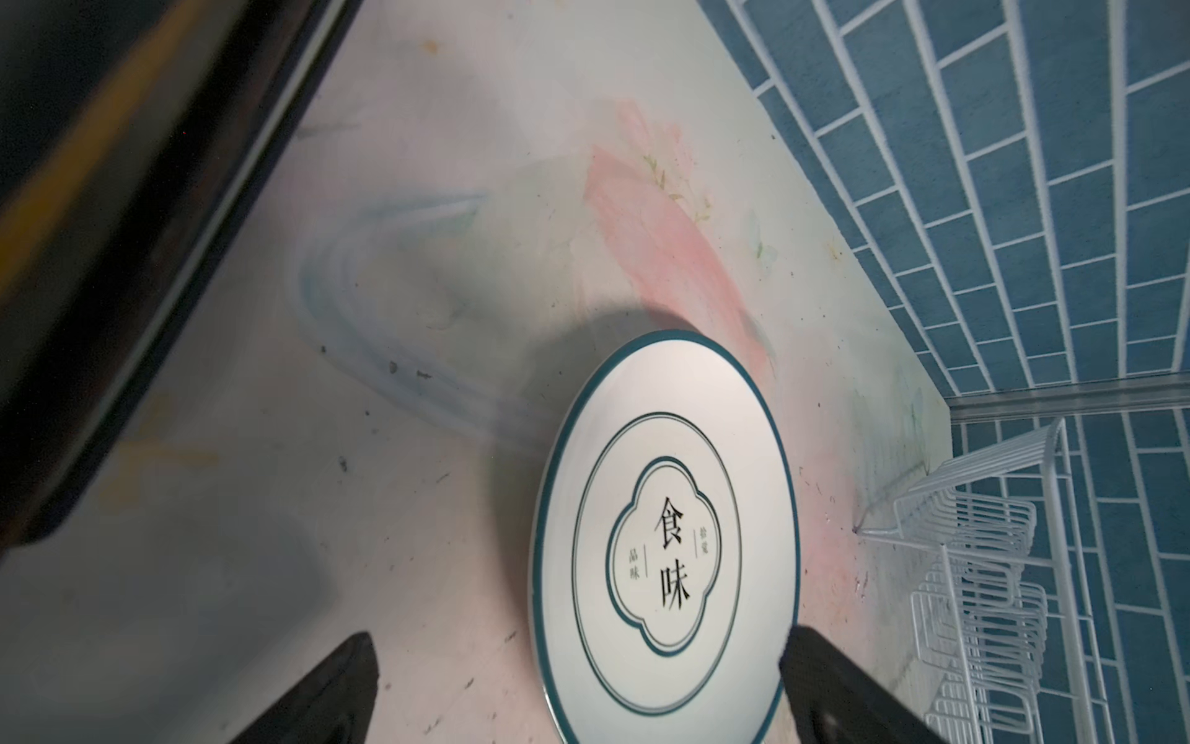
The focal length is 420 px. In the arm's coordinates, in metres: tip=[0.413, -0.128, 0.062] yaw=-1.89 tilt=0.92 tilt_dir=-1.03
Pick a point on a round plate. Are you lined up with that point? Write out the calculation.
Round plate: pixel (663, 597)
Spot straight below the gripper: (470, 604)
Gap right in the image: about 0.094 m
Gap up in the image: about -0.012 m
Image right, in the arm's axes = (cos(yaw), sin(yaw)) = (cos(-1.89), sin(-1.89)) = (-0.314, -0.949)
Image up, in the arm's axes = (-sin(yaw), cos(yaw)) = (0.949, -0.314)
Move = gap right * image right + gap up * image up = 0.094 * (-0.314, -0.949) + (-0.012) * (0.949, -0.314) = (-0.041, -0.085) m
New position = tip + move = (0.413, -0.128) + (-0.041, -0.085) = (0.372, -0.213) m
Distance to move = sqrt((-0.041)^2 + (-0.085)^2) = 0.094 m
Lined up (within 0.02 m)? 0.094 >= 0.02, so no
